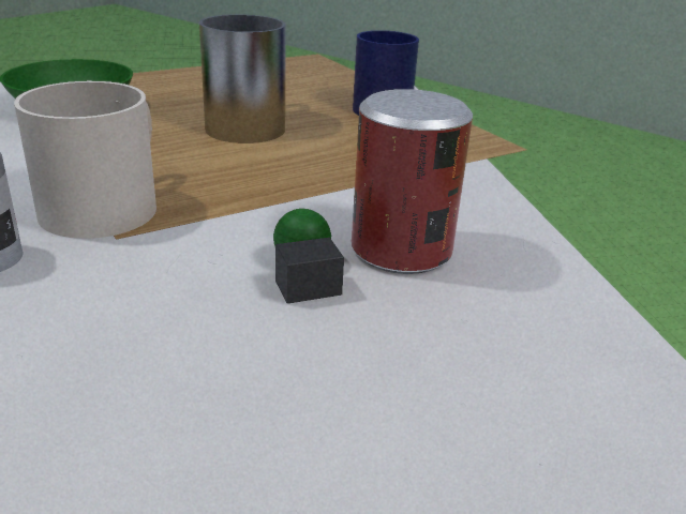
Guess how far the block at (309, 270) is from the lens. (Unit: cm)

42.6 centimetres.

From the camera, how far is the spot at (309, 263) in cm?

42.4 centimetres.

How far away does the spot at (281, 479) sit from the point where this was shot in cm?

31.1 centimetres.

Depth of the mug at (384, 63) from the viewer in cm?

72.1 centimetres.

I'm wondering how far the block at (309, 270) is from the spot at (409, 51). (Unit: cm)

38.4 centimetres.

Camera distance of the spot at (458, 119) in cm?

42.6 centimetres.

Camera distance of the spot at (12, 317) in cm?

40.7 centimetres.

